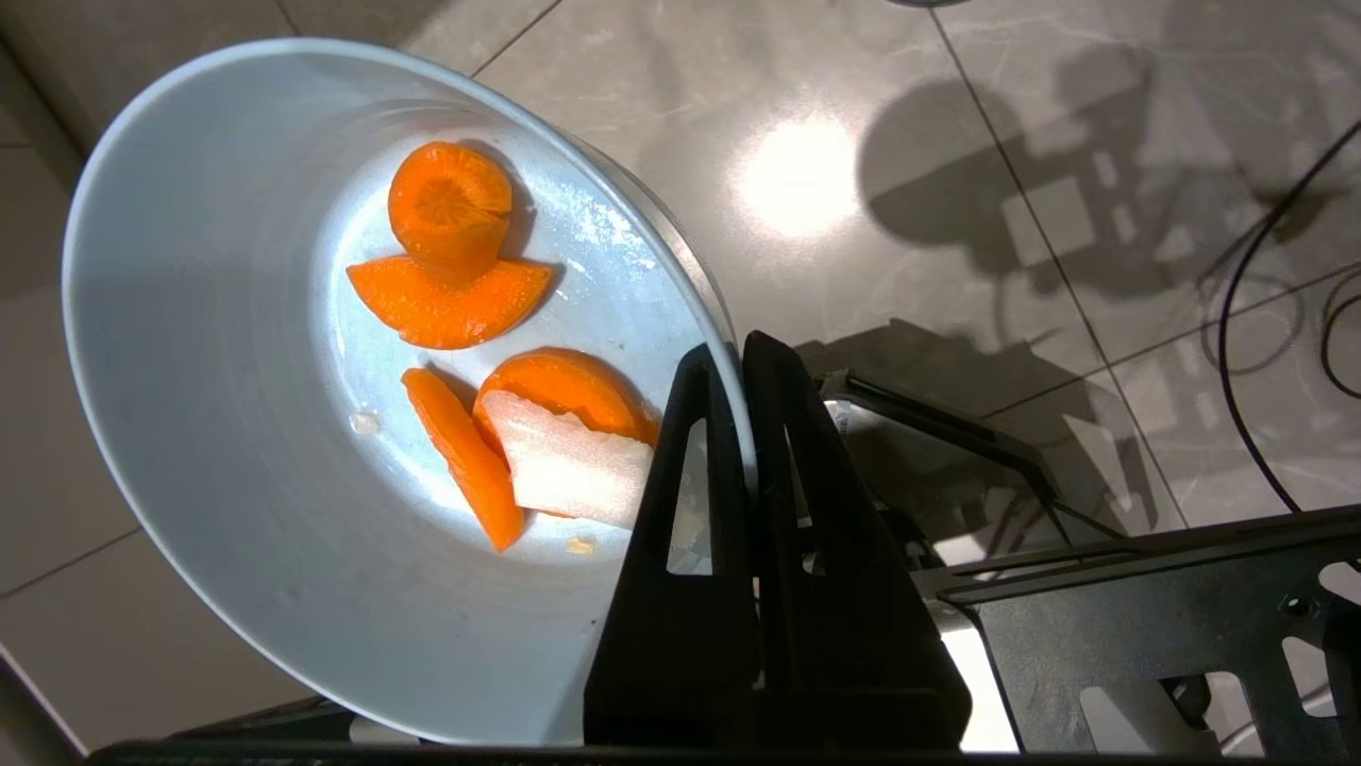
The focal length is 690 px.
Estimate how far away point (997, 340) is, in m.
0.697
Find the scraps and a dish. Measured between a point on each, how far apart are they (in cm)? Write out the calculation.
Scraps: at (457, 298), depth ≈ 12.5 cm
Dish: at (213, 427), depth ≈ 12.5 cm
Offset across the image ≈ 5.1 cm
Depth offset = 12.5 − 12.5 = 0.0 cm
Straight-line distance = √(offset across the image² + depth offset²) = √(5.1² + 0.0²) = 5.1 cm
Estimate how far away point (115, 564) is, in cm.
74.2
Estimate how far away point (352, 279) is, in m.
0.129
